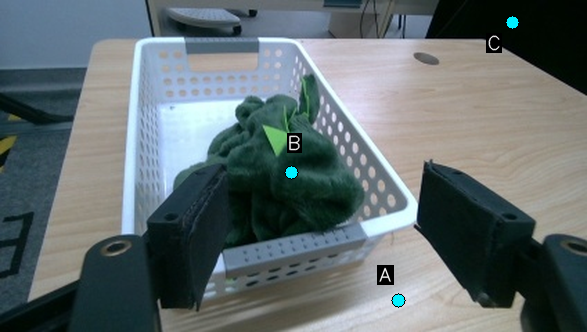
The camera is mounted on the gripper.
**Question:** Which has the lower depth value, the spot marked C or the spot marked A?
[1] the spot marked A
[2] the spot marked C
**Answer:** 1

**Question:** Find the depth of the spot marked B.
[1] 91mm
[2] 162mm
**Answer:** 2

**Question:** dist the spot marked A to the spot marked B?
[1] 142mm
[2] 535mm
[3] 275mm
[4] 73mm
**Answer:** 1

